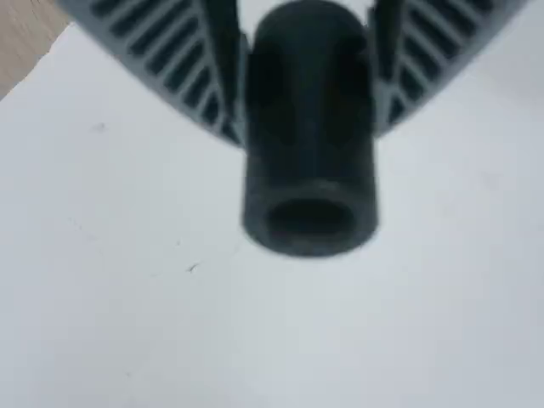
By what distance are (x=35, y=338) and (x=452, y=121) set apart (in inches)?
11.75

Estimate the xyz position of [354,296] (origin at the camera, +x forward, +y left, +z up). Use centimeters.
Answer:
(26.7, -6.0, -6.8)

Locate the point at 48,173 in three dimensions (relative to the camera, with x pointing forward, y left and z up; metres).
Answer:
(0.208, 0.118, 0.013)

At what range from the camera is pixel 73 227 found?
8.46 inches

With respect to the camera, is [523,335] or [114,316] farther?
[523,335]

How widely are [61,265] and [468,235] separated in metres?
0.27

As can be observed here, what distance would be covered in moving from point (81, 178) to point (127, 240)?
0.141ft

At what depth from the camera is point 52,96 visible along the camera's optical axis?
0.675ft

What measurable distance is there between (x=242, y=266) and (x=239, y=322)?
3.6cm

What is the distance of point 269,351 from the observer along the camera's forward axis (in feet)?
0.83

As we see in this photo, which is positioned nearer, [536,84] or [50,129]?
[50,129]

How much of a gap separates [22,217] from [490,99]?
1.031 ft

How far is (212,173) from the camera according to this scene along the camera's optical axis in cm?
23.3

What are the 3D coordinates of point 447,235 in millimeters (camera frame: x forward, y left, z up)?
(283, -132, -27)

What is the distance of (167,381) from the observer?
0.781 feet

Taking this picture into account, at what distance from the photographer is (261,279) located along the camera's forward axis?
0.25 meters

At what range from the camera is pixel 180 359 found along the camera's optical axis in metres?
0.24

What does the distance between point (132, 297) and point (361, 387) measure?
17.2 cm

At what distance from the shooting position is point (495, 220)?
0.966ft

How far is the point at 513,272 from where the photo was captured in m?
0.30
